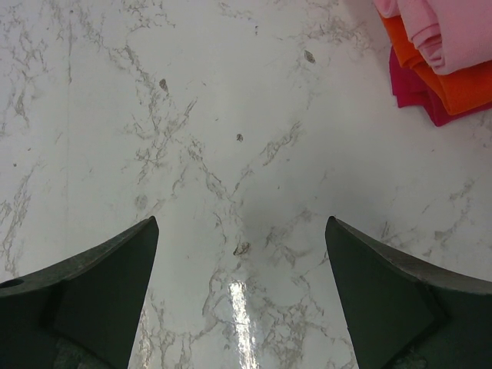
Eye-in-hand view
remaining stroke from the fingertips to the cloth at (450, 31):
0.05 m.
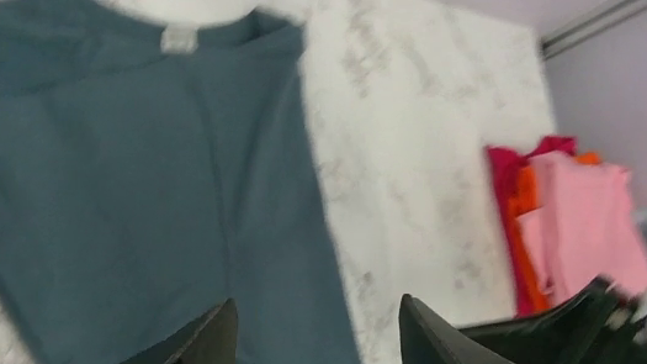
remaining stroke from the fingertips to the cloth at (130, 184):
0.18 m.
